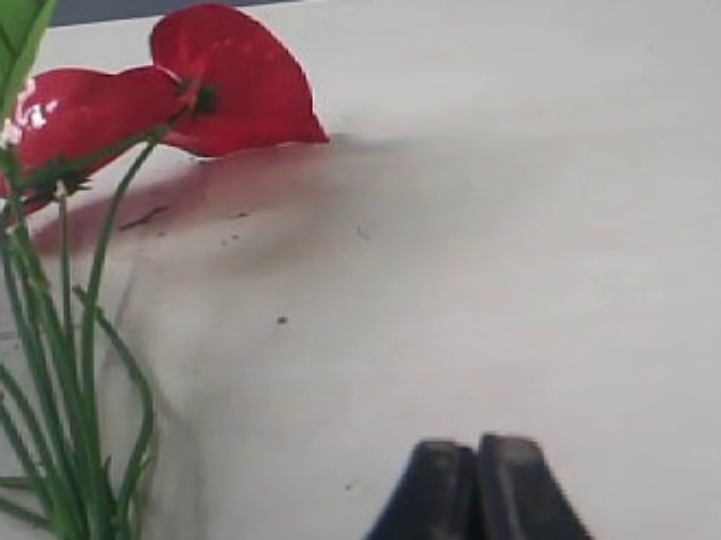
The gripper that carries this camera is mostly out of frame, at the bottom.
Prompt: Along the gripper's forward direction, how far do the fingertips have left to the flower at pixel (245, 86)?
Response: 37.9 centimetres

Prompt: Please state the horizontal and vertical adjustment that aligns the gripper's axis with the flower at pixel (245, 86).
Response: left: 10.1 centimetres, down: 3.8 centimetres

